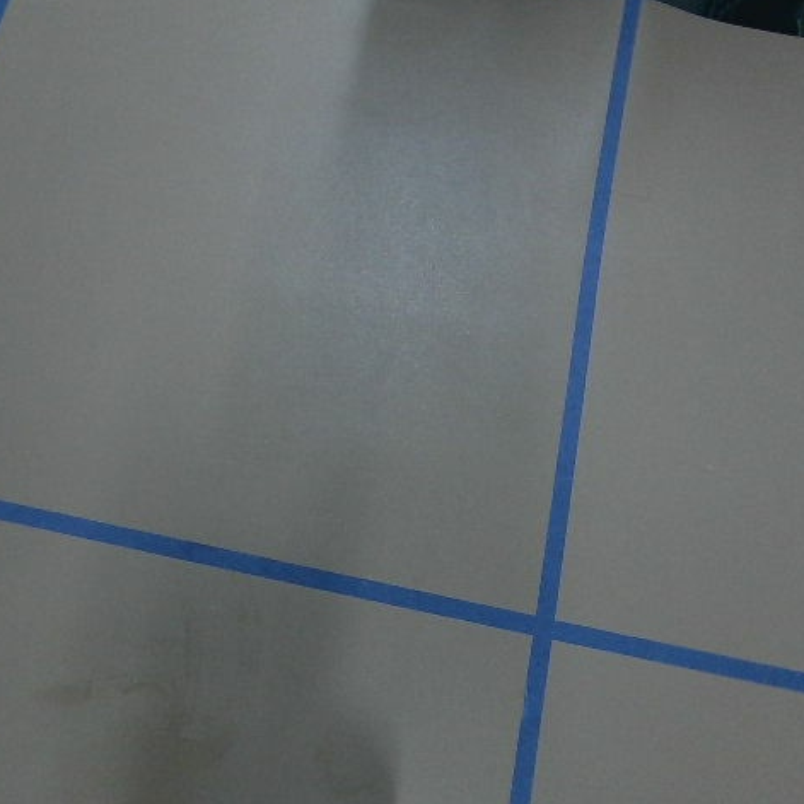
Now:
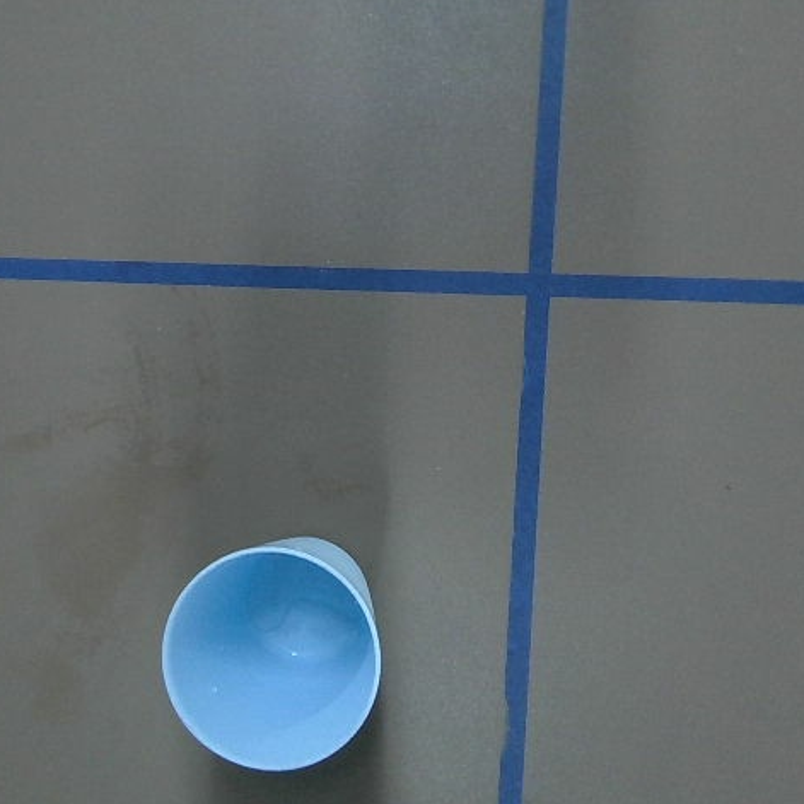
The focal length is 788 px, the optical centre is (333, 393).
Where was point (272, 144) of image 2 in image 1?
[337, 467]
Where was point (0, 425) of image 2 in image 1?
[42, 674]
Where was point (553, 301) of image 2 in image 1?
[555, 645]
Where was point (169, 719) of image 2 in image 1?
out of view
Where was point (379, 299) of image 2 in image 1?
[409, 616]
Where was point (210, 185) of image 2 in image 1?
[280, 491]
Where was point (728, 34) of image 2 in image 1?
[701, 454]
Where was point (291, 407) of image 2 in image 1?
[317, 701]
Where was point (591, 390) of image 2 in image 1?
[578, 728]
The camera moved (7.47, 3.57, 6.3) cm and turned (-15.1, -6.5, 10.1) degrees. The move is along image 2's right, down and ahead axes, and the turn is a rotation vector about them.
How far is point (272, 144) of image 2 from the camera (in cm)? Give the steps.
In image 1: (337, 467)
Lens distortion: small
With the camera's turn undone = (337, 467) rotated by (15.1, 6.5, -10.1) degrees = (422, 248)
Disparity in x = 422 - 272 = 150 px
Pixels from centre = 422 - 333 = 89 px
Depth = (focal length × move right - pixels from centre × move ahead) / disparity = (788 × 7.47 - 89 × 6.3) / 150 = (5886.36 - 560.7) / 150 = 5325.66 / 150 = 35.5 cm
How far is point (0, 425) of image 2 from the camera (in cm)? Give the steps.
In image 1: (42, 674)
Lens distortion: small
With the camera's turn undone = (42, 674) rotated by (15.1, 6.5, -10.1) degrees = (185, 485)
Disparity in x = 185 - 0 = 185 px
Pixels from centre = 185 - 333 = -148 px
Depth = (focal length × move right - pixels from centre × move ahead) / disparity = (788 × 7.47 - (-148) × 6.3) / 185 = (5886.36 - (-932.4)) / 185 = 6818.76 / 185 = 36.9 cm
